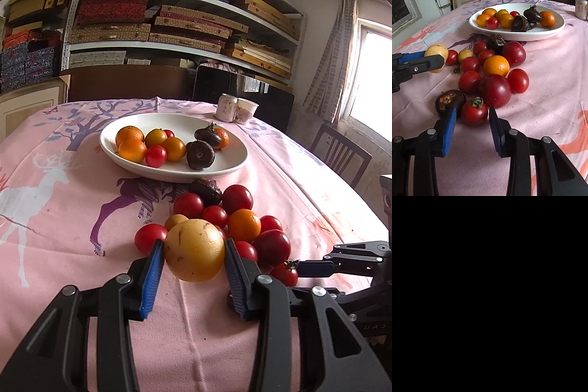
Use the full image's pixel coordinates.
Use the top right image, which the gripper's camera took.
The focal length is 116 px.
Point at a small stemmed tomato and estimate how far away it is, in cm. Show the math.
Pixel: (474, 112)
Opposite edges: (462, 118), (487, 107)
Span in the image = √((487 - 462)² + (118 - 107)²) = 27 px
Physical span ≈ 2.8 cm
Depth = focal length × physical span / span in the image = 116 × 2.8 / 27 = 12.0 cm
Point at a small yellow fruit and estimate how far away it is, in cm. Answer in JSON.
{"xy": [465, 54], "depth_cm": 19.3}
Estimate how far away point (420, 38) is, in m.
0.376
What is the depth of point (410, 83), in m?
0.212
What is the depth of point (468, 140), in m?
0.113
